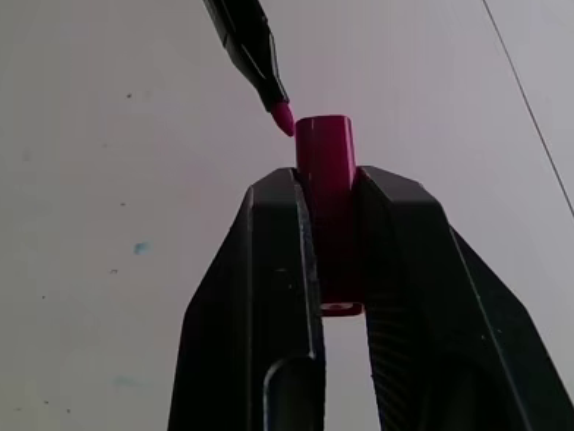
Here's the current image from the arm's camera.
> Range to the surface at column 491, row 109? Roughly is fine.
28 cm or so.
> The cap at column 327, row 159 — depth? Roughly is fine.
The cap at column 327, row 159 sits about 10 cm away.
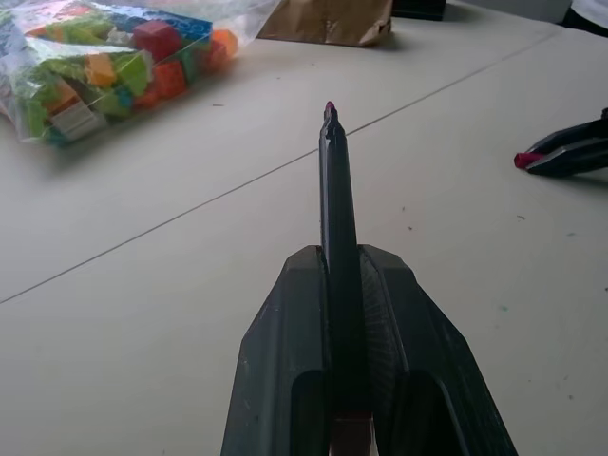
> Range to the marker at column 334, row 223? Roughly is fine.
10 cm or so.
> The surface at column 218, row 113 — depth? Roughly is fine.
The surface at column 218, row 113 sits about 36 cm away.
